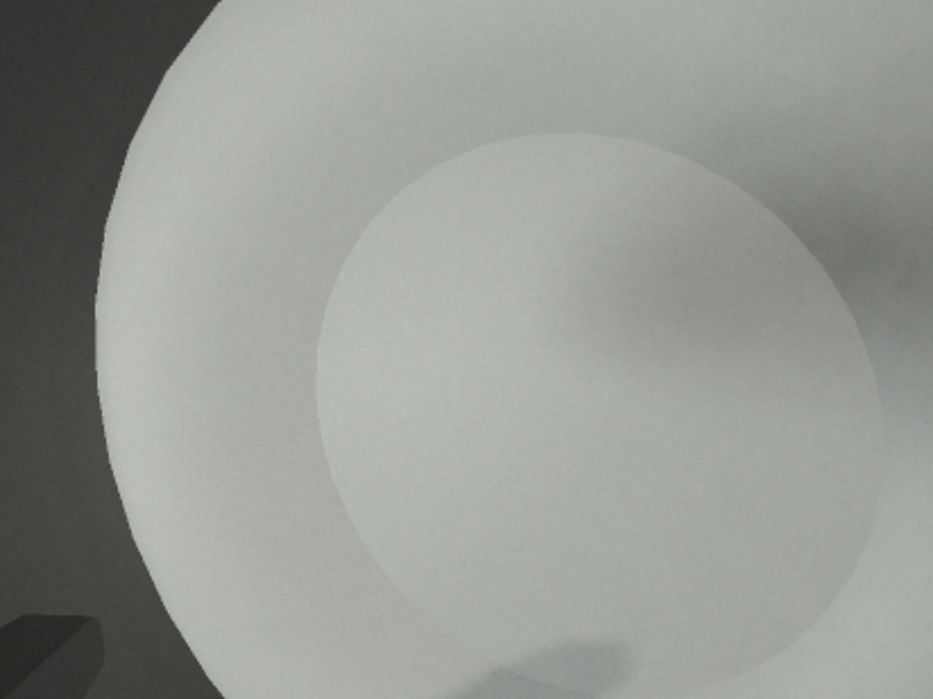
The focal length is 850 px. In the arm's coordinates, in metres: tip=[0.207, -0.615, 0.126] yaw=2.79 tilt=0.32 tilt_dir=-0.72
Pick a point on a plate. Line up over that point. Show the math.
Plate: at (644, 358)
Going straight down, the gripper lands at: (667, 464)
Offset right in the picture ~ -0.006 m
Offset up in the picture ~ 0.018 m
Picture right, in the arm's axes = (cos(yaw), sin(yaw)) = (cos(2.79), sin(2.79)) = (-0.939, 0.344)
Picture up, in the arm's axes = (-sin(yaw), cos(yaw)) = (-0.344, -0.939)
Move = offset right * picture right + offset up * picture up = -0.006 * (-0.939, 0.344) + 0.018 * (-0.344, -0.939) = (-0.001, -0.019) m
Goal = tip + move = (0.207, -0.615) + (-0.001, -0.019) = (0.206, -0.634) m
Length of the move = sqrt((-0.001)**2 + (-0.019)**2) = 0.019 m
Lined up already (within 0.02 m)? 0.019 < 0.02, so yes
